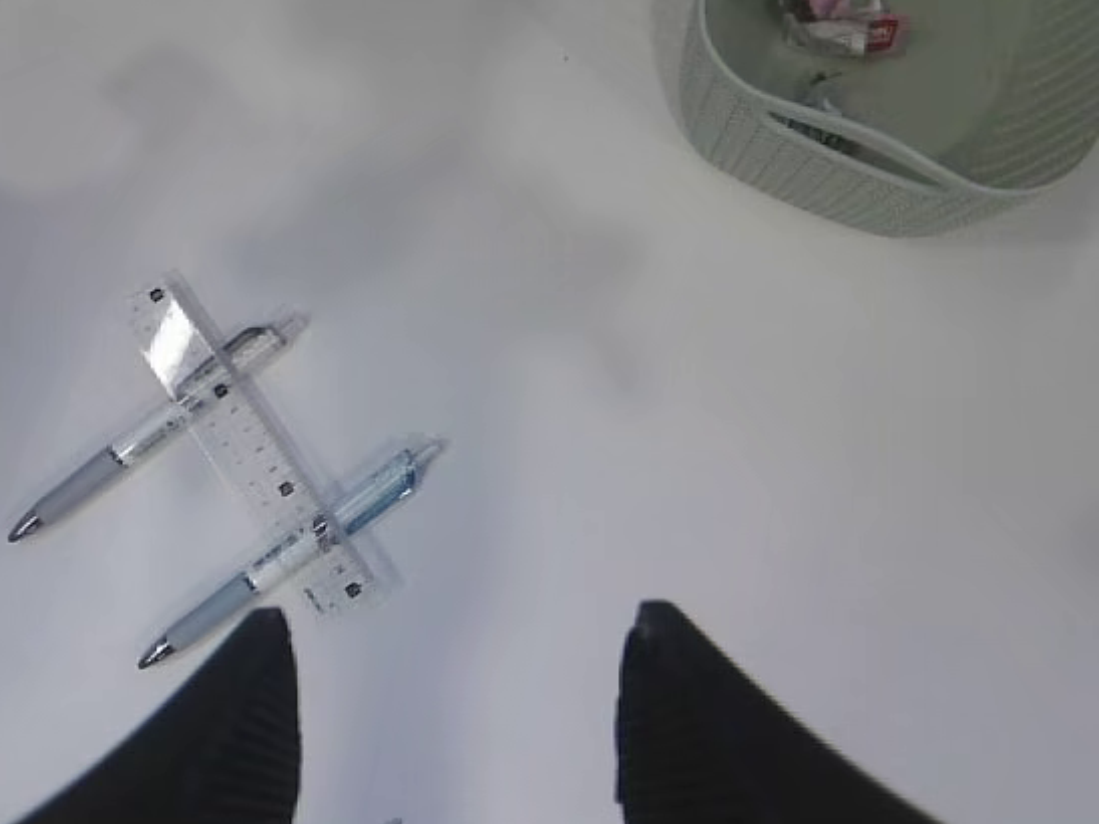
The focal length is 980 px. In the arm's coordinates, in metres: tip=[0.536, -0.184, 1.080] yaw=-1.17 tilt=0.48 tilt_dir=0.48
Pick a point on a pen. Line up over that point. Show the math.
Pen: pixel (390, 485)
Where the gripper would land: (464, 520)
Gap right in the image ≈ -0.031 m
Gap up in the image ≈ 0.015 m
Image right, in the arm's axes = (cos(yaw), sin(yaw)) = (cos(-1.17), sin(-1.17)) = (0.390, -0.921)
Image up, in the arm's axes = (-sin(yaw), cos(yaw)) = (0.921, 0.390)
Move = gap right × image right + gap up × image up = -0.031 × (0.390, -0.921) + 0.015 × (0.921, 0.390) = (0.002, 0.034) m
Target = tip + move = (0.536, -0.184) + (0.002, 0.034) = (0.538, -0.150) m
Distance to move = √(0.002² + 0.034²) = 0.034 m
Lined up before the move (within 0.02 m)? 0.034 ≥ 0.02, so no
